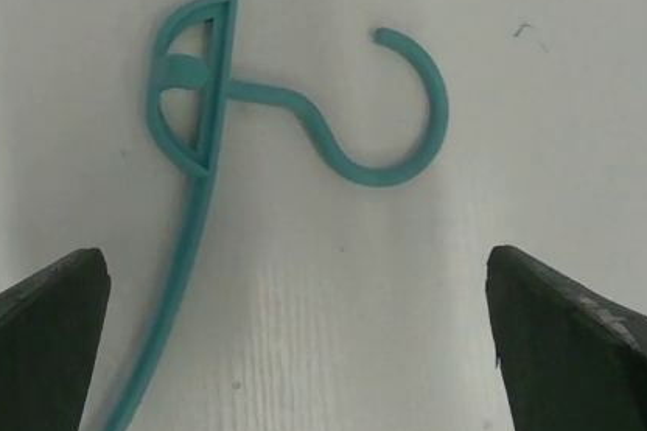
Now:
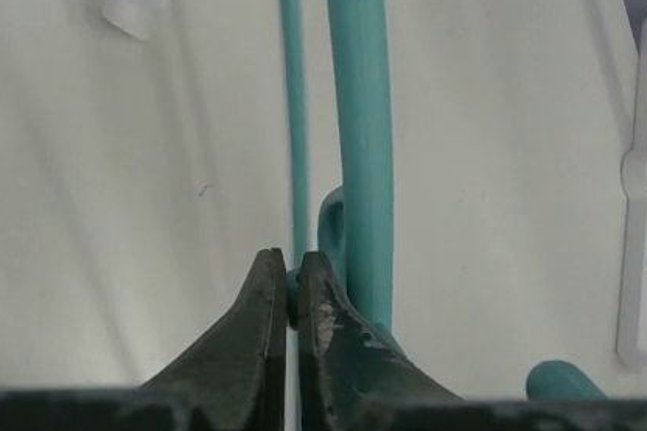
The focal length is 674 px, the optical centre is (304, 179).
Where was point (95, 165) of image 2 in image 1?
out of view
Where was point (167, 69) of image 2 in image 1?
out of view
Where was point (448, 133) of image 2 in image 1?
out of view
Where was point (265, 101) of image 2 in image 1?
out of view
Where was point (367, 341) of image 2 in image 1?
on the gripper
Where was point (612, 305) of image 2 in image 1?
out of view
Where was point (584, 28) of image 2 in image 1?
out of view
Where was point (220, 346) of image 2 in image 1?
on the gripper
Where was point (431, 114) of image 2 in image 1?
out of view
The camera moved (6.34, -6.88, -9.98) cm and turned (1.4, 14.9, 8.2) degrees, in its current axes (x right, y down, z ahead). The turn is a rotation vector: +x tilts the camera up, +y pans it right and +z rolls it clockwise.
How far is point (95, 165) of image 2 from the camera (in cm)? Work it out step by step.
Match in image 1: out of view, so can't triangulate
Depth by eye ≈ 35.8 cm
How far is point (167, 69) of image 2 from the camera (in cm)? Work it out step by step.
Match in image 1: out of view, so can't triangulate
Depth by eye ≈ 38.8 cm
